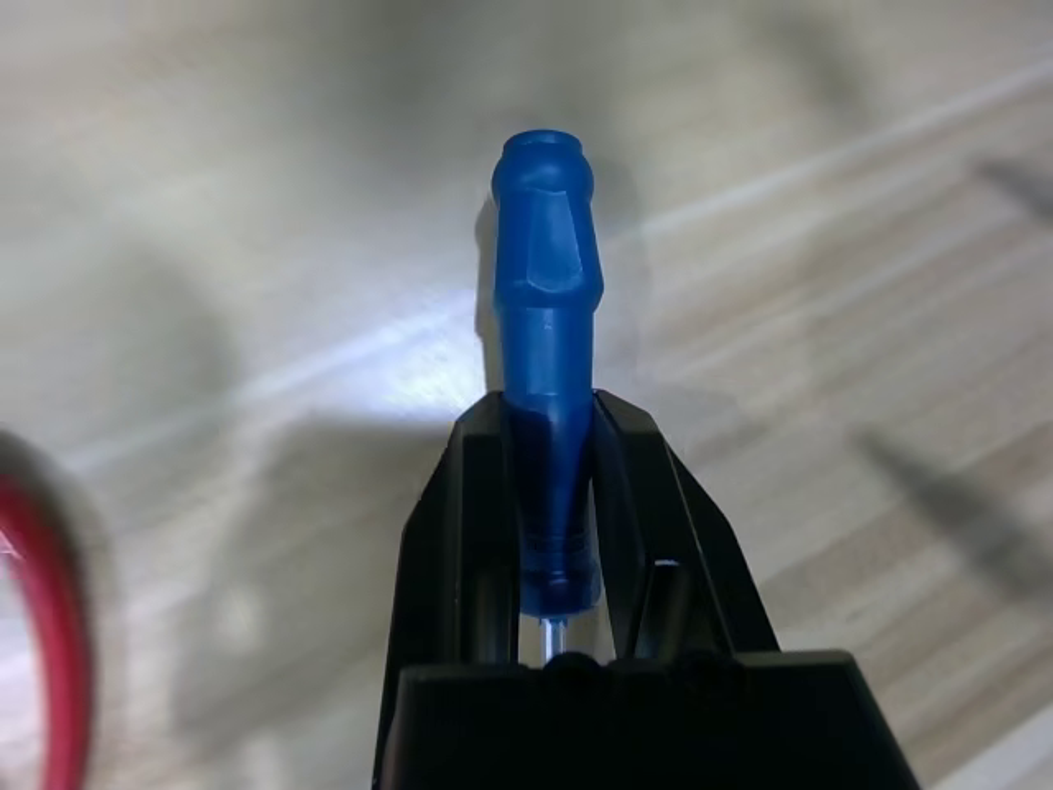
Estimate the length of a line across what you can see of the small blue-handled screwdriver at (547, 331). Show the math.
True span ≈ 9.0 cm
Edge pixels: (545, 130), (552, 617)
Apparent span = sqrt((552 - 545)^2 + (617 - 130)^2) = 487 px
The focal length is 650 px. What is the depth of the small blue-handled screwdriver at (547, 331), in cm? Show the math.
Distance from the camera = focal length * true span / apparent span = 650 * 9.0 / 487 = 12.0 cm
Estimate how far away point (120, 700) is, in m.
0.135
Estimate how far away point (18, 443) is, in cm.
13.6
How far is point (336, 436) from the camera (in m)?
0.145
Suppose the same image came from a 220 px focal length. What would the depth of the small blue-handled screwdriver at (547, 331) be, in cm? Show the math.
Distance from the camera = focal length * true span / apparent span = 220 * 9.0 / 487 = 4.1 cm
